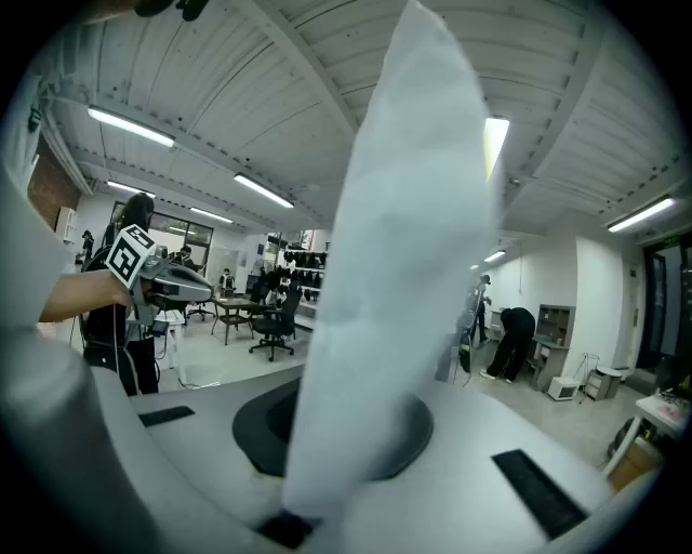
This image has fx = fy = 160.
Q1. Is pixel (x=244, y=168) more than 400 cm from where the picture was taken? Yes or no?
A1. no

